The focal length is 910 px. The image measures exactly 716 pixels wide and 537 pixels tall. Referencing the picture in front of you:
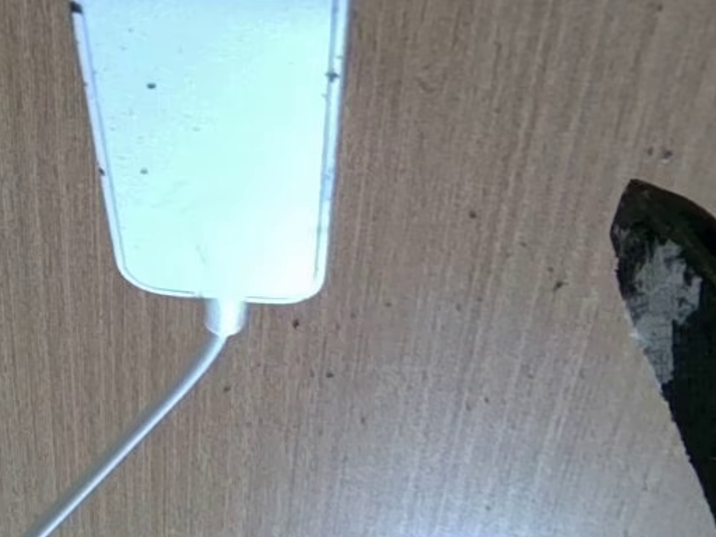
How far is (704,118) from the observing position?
0.16 m

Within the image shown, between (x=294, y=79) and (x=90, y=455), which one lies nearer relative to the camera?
(x=294, y=79)

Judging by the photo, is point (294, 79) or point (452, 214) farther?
point (452, 214)

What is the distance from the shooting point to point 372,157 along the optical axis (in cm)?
16.3

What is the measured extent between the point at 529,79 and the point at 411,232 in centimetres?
3.4

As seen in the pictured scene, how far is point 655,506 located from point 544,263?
66 mm

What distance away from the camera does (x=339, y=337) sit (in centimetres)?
18.3

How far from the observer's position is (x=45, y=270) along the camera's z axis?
0.17 metres

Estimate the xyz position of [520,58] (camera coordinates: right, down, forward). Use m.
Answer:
(0.026, -0.035, 0.155)

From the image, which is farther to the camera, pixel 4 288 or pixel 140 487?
pixel 140 487

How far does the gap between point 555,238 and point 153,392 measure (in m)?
0.09

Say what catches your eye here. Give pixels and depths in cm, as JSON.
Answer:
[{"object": "adapter", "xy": [210, 106], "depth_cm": 10.2}]

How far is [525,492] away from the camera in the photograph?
0.669 feet

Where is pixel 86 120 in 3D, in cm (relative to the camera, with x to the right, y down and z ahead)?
(-4.9, -2.7, 15.8)

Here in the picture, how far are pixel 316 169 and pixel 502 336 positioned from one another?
85mm

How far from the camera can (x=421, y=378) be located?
0.19 metres

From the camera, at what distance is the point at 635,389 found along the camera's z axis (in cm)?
19.0

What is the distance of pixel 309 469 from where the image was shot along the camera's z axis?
7.91 inches
